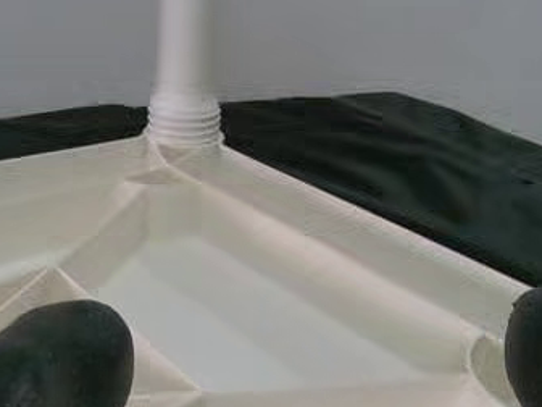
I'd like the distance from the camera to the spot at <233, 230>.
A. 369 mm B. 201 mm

A. 369 mm

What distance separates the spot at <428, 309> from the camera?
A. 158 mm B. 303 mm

B. 303 mm

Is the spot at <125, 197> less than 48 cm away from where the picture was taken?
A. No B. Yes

B. Yes

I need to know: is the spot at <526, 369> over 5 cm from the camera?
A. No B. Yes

B. Yes

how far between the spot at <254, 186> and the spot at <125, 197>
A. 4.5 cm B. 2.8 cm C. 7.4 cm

C. 7.4 cm

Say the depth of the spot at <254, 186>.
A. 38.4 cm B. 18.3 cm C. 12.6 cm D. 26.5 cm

A. 38.4 cm

